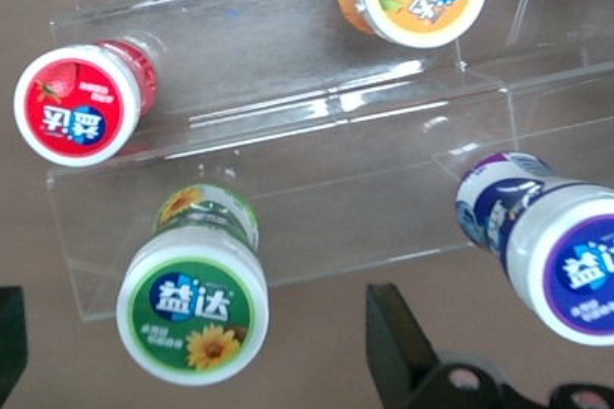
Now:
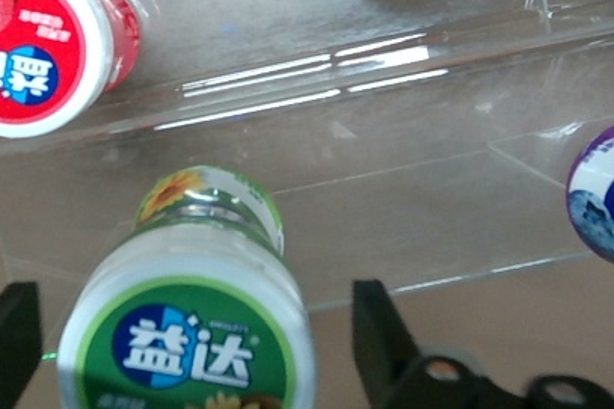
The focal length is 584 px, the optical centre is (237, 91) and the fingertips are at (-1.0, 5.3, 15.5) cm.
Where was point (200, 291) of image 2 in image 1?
[200, 265]
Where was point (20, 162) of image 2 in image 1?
[74, 180]
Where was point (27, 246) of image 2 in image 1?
[81, 239]
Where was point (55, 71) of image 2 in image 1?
[103, 122]
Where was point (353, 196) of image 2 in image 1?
[309, 202]
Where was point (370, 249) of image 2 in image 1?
[321, 240]
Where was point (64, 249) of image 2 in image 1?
[105, 241]
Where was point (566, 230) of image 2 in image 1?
[457, 226]
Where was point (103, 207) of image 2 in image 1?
[133, 210]
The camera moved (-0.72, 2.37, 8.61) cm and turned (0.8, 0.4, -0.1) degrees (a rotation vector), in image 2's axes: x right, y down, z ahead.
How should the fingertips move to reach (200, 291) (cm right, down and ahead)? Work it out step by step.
Same point in image 1: (200, 265)
Lens distortion: small
Without the rotation = (200, 265) rotated by (-0.8, -0.4, 0.1) degrees = (195, 274)
Parallax in y = 274 − 291 = -17 px
Pixels from centre = 274 − 91 = 183 px
Depth = (focal length × move down − pixels from centre × move ahead) / parallax = (584 × 2.37 − 183 × 8.61) / (-17) = (1384.08 − 1575.63) / (-17) = -191.55 / (-17) = 11.3 cm
Right of the camera = (x − centre x) × depth / focal length = (200 − 237) × 11.3 / 584 = -0.7 cm
Down from the camera = (y − centre y) × depth / focal length = (291 − 91) × 11.3 / 584 = 3.9 cm
From the fingertips = (right, down, depth) − fingertips = (-0.7, 3.9, 11.3) − (-1.0, 5.3, 15.5) = (0.3, -1.4, -4.2) cm
If I closed now, would that point be between the fingertips? maybe
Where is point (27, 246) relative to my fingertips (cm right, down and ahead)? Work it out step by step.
Same point in image 1: (81, 239)
Lens distortion: small
Without the rotation = (81, 239) rotated by (-0.8, -0.4, 0.1) degrees = (76, 248)
Parallax in x = 76 − 27 = 49 px
Pixels from centre = 76 − 237 = -161 px
Depth = (focal length × move right − pixels from centre × move ahead) / parallax = (584 × (-0.72) − (-161) × 8.61) / 49 = (-420.48 − (-1386.21)) / 49 = 965.73 / 49 = 19.7 cm
Right of the camera = (x − centre x) × depth / focal length = (27 − 237) × 19.7 / 584 = -7.1 cm
Down from the camera = (y − centre y) × depth / focal length = (246 − 91) × 19.7 / 584 = 5.2 cm
From the fingertips = (right, down, depth) − fingertips = (-7.1, 5.2, 19.7) − (-1.0, 5.3, 15.5) = (-6.1, -0.1, 4.2) cm
If I closed now, would that point be between the fingertips? no
